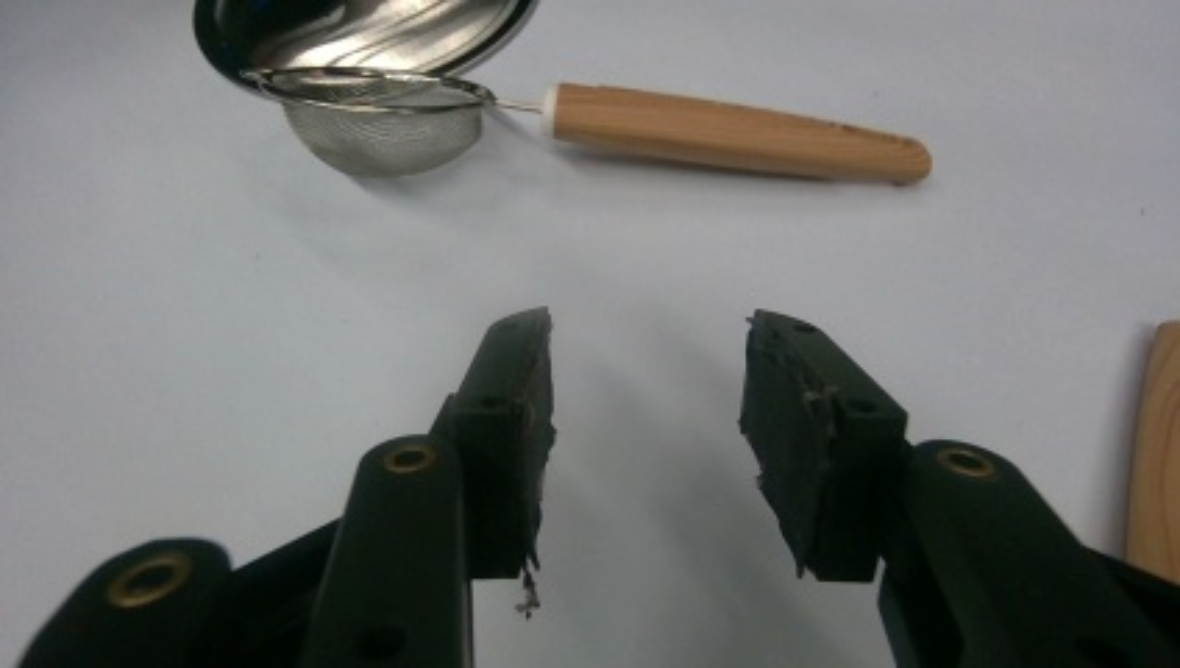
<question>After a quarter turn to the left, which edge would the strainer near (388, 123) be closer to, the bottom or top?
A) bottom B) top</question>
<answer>A) bottom</answer>
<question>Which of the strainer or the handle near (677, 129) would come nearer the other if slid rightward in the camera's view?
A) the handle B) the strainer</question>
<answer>B) the strainer</answer>
